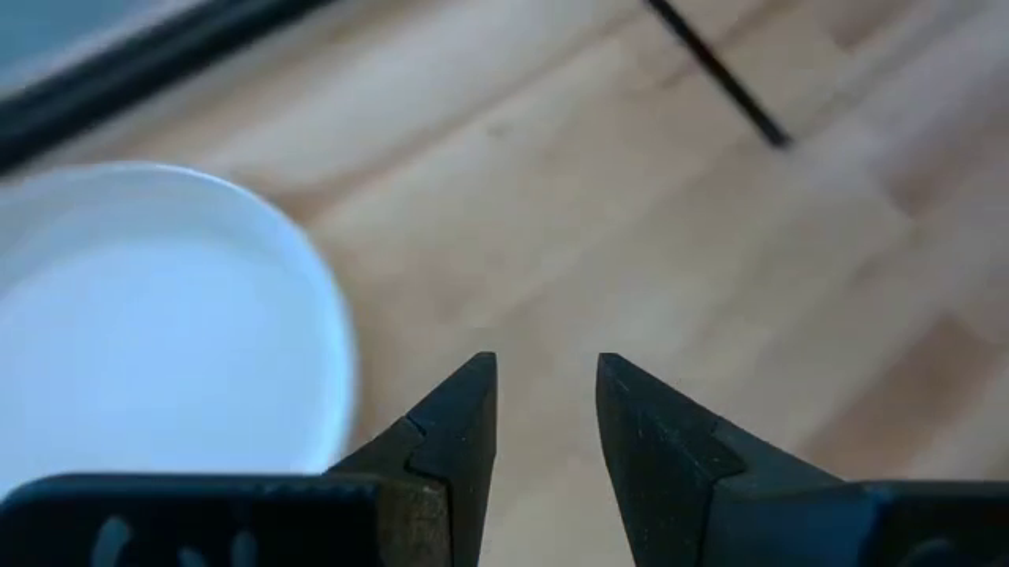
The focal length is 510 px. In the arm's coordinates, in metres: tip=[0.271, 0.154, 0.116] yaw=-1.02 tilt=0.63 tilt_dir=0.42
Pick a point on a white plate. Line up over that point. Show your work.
White plate: at (180, 359)
Going straight down, the gripper lands at: (504, 404)
Gap right in the image ≈ -0.142 m
Gap up in the image ≈ 0.018 m
Image right, in the arm's axes = (cos(yaw), sin(yaw)) = (cos(-1.02), sin(-1.02)) = (0.523, -0.852)
Image up, in the arm's axes = (-sin(yaw), cos(yaw)) = (0.852, 0.523)
Move = gap right × image right + gap up × image up = -0.142 × (0.523, -0.852) + 0.018 × (0.852, 0.523) = (-0.059, 0.130) m
New position = tip + move = (0.271, 0.154) + (-0.059, 0.130) = (0.212, 0.284) m
Distance to move = √((-0.059)² + 0.130²) = 0.143 m
Lined up before moving (within 0.02 m)? 0.143 ≥ 0.02, so no
